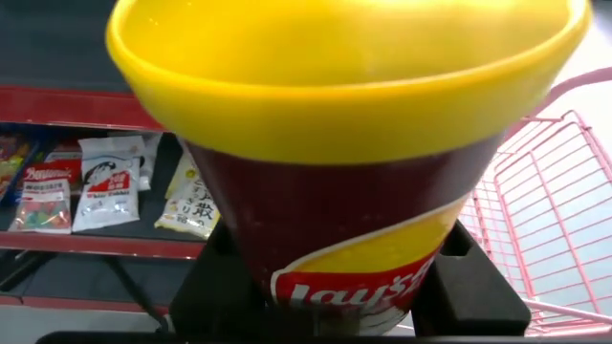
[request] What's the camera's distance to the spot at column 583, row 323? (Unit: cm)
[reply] roughly 42 cm
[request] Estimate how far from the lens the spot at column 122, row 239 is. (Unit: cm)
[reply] roughly 67 cm
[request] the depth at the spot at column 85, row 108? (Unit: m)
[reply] roughly 0.34 m
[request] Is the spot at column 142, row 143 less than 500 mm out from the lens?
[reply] nope
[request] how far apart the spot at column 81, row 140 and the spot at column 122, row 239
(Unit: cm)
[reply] roughly 26 cm
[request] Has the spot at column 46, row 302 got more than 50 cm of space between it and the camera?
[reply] yep
